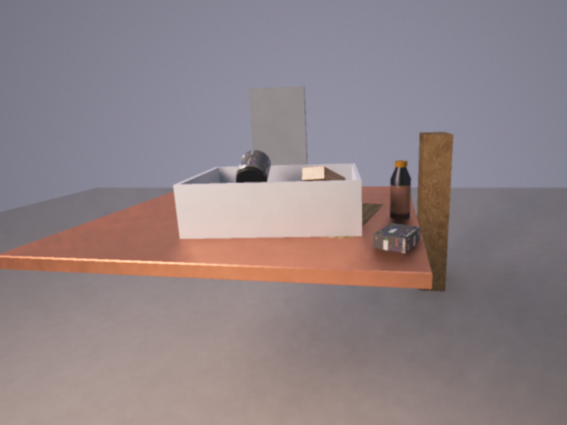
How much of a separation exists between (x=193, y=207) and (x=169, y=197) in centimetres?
54.1

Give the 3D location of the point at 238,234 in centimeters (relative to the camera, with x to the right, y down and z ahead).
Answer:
(-9.8, 4.8, 84.9)

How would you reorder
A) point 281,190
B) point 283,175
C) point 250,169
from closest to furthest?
point 281,190 < point 250,169 < point 283,175

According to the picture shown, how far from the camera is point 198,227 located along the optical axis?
0.857 meters

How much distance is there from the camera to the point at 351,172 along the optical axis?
3.510 feet

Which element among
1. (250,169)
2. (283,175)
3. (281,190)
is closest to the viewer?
(281,190)

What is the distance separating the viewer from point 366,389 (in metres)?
1.436

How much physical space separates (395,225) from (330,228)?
137mm

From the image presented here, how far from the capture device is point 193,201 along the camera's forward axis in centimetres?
84.4

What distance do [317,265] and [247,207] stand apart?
23.6cm

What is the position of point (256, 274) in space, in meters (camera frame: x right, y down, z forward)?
(-0.048, 0.110, 0.688)

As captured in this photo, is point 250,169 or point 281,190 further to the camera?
point 250,169

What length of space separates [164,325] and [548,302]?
6.646 ft

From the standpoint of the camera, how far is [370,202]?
1.115 m

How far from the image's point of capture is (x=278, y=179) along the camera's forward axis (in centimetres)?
110.3

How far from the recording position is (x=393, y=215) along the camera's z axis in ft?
3.041

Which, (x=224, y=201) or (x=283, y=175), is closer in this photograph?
(x=224, y=201)

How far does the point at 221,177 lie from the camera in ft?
3.691

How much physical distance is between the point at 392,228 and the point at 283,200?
234mm

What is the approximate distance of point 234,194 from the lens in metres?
0.828

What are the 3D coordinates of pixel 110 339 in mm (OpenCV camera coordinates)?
(-829, 613, 1932)

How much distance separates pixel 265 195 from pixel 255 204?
3.0cm
